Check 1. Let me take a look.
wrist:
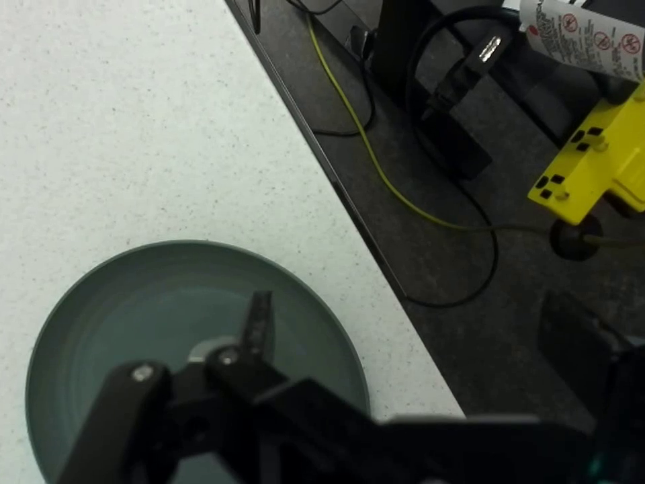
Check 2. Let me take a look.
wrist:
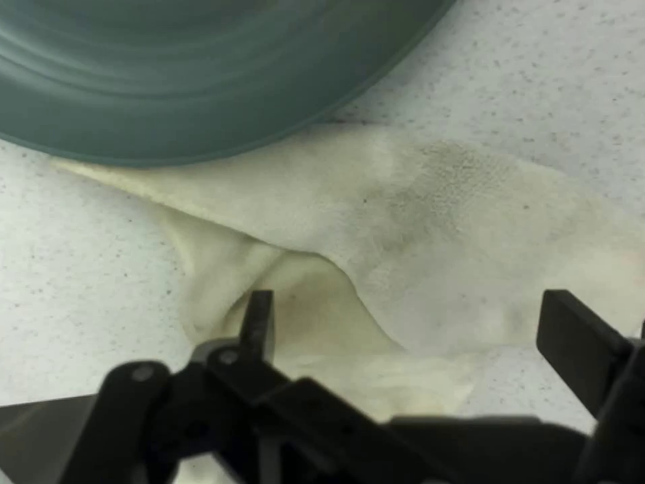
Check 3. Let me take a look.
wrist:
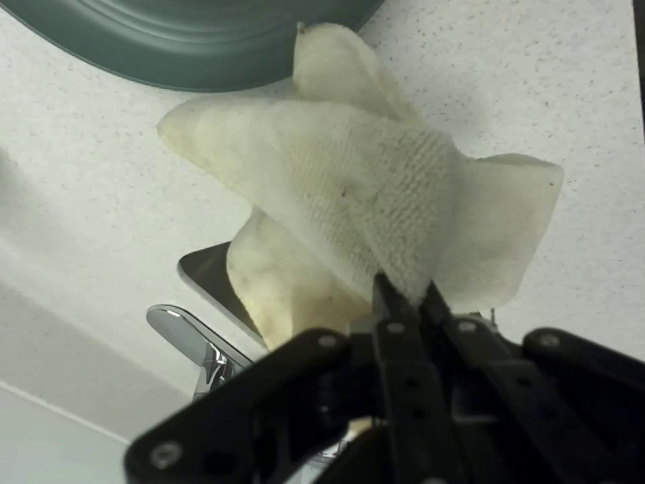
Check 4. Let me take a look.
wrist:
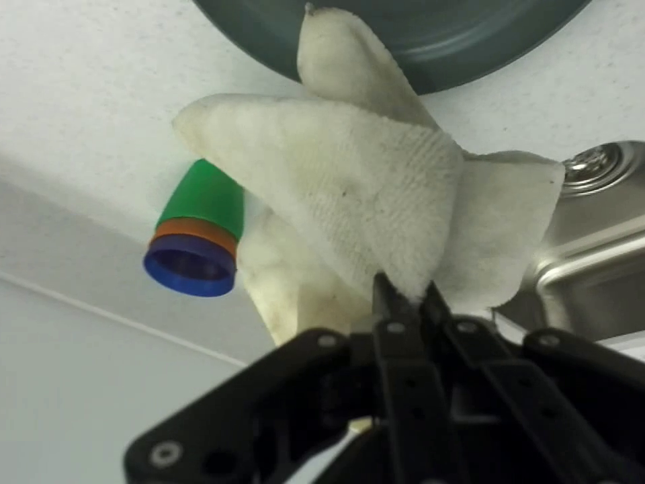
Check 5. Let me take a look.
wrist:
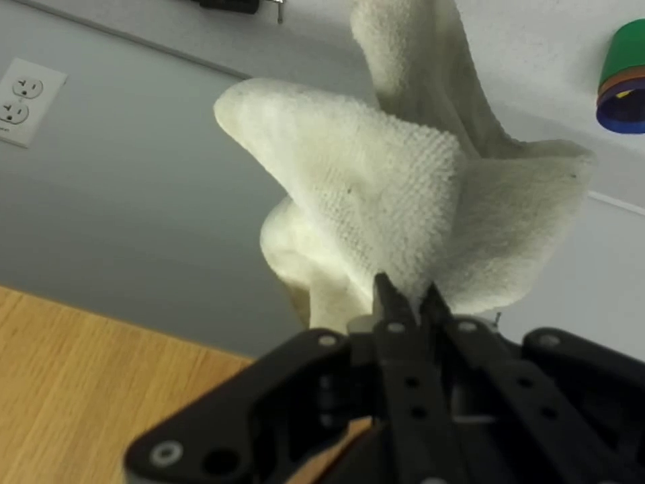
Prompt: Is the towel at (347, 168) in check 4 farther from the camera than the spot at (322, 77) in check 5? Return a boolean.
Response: false

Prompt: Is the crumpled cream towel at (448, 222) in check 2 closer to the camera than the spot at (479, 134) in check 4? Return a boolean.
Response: true

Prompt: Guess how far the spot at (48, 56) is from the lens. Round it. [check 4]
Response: around 15 in

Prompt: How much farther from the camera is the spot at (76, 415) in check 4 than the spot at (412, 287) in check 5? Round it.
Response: 13 in

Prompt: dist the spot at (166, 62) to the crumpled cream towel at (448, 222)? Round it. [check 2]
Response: around 5 in

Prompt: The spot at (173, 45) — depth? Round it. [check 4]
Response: around 14 in

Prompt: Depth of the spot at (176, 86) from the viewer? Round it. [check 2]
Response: around 7 in

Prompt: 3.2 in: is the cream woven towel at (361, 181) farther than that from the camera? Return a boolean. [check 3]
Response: true

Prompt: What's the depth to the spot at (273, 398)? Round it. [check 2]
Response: around 4 in

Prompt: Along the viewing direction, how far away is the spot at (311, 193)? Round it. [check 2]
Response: around 8 in

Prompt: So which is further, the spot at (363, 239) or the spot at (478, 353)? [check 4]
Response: the spot at (363, 239)

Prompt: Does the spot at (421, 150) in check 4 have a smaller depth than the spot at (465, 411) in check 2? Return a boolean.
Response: true

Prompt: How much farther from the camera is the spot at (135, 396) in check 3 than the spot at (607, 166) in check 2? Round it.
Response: 18 in

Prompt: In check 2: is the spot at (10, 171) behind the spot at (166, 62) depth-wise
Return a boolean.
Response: true

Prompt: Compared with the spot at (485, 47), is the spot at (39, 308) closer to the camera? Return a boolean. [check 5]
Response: true

